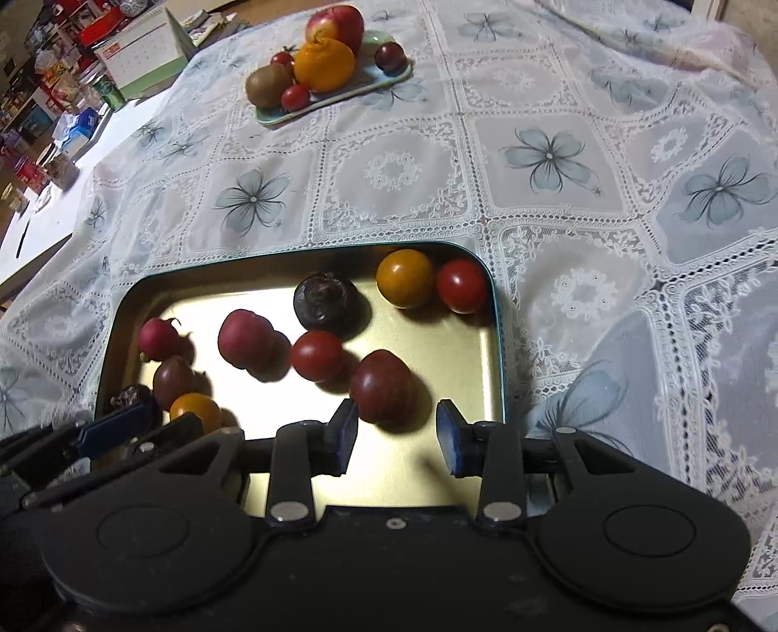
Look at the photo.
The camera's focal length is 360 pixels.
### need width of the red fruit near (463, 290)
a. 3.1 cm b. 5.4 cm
a.

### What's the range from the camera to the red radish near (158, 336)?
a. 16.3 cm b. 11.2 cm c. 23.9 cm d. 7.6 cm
c.

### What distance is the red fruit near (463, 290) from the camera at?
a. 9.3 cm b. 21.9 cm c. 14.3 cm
b.

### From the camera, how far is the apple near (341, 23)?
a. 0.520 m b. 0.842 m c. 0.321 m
c.

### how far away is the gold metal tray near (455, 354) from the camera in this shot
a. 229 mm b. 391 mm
a.

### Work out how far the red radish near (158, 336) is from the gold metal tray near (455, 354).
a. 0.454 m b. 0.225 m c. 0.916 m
b.

